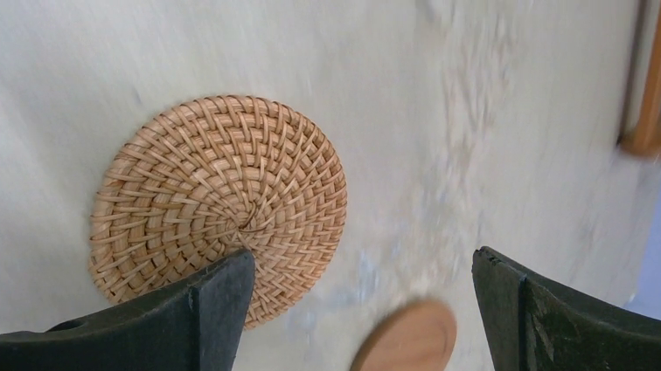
left or right the round tan wooden coaster located at <402, 357>: Right
